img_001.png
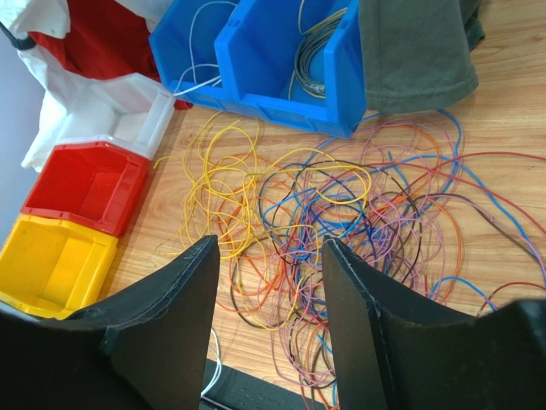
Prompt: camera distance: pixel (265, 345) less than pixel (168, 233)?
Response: Yes

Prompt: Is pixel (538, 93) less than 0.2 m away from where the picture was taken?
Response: No

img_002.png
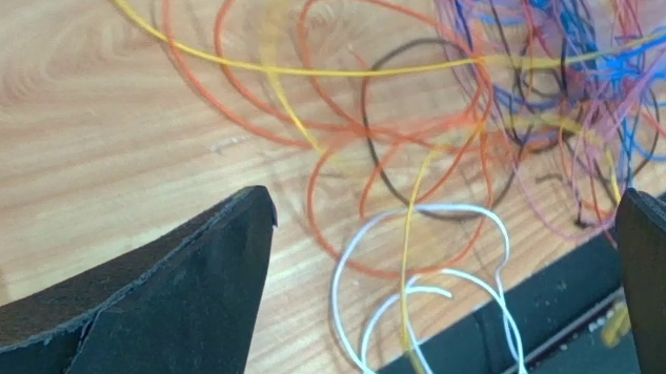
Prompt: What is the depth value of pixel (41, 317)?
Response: 0.087 m

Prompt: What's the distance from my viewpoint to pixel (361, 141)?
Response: 0.336 m

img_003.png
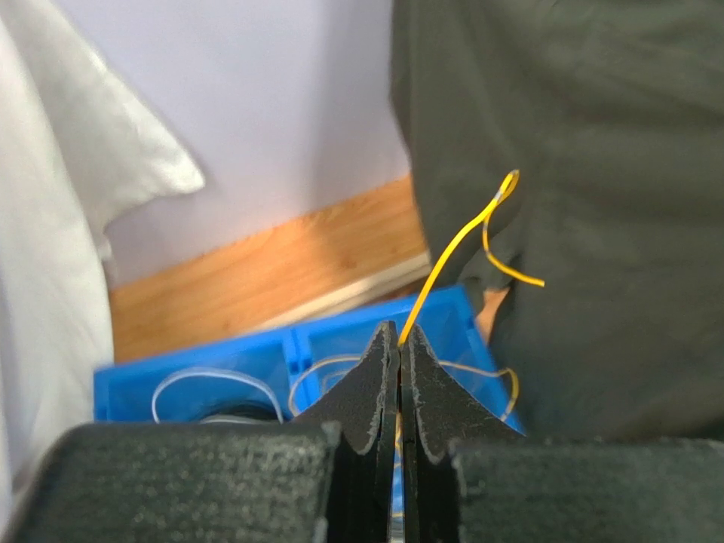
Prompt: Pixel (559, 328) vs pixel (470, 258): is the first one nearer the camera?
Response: Yes

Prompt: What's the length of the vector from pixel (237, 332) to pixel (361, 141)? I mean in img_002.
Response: 0.212 m

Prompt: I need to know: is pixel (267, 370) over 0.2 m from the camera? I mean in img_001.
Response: Yes

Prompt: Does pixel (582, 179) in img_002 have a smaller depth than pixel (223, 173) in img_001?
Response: Yes

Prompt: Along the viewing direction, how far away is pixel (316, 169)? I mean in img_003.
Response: 0.554 m

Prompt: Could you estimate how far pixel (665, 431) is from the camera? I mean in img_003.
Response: 0.272 m

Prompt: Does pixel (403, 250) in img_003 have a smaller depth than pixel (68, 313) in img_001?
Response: No

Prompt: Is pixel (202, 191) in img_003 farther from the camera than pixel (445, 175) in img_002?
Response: Yes

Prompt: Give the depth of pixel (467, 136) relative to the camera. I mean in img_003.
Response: 0.380 m

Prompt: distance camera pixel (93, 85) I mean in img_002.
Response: 0.296 m

